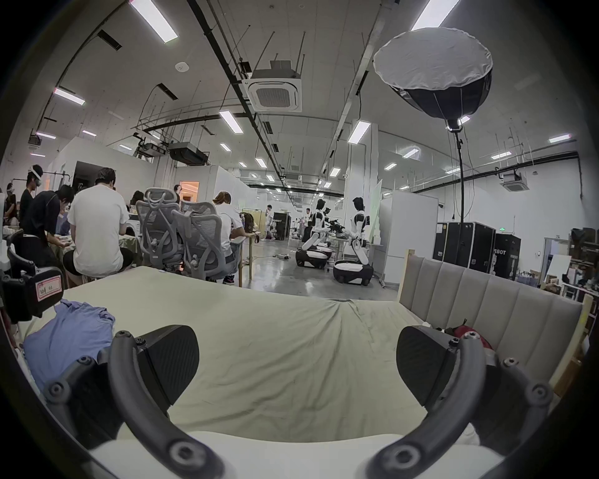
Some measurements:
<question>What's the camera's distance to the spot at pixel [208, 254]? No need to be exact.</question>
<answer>Looks like 1.4 metres.</answer>
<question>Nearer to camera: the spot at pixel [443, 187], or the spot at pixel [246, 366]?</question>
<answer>That would be the spot at pixel [246, 366].</answer>
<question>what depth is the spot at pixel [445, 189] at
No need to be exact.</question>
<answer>Looks like 5.7 metres.</answer>
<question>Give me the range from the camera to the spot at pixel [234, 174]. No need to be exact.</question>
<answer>The spot at pixel [234, 174] sits about 7.7 metres away.</answer>
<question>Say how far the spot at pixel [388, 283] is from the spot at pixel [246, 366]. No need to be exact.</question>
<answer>~3.1 metres</answer>
